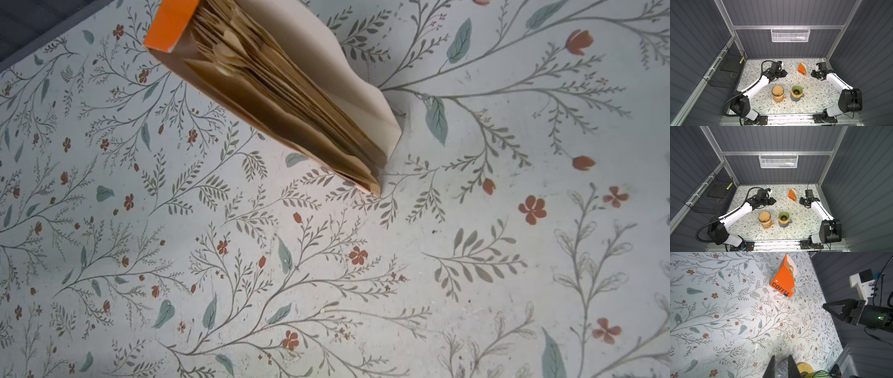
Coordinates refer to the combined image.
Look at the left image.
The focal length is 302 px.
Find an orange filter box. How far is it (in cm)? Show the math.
Pixel: (278, 80)
Edge pixels: (249, 125), (318, 18)
Span in the image = sqrt((318 - 249)**2 + (125 - 18)**2) = 127 px
True span ~ 6.6 cm
Depth = focal length * true span / span in the image = 302 * 6.6 / 127 = 15.7 cm
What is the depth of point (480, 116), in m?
0.214
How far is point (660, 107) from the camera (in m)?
0.180
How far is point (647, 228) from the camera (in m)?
0.178
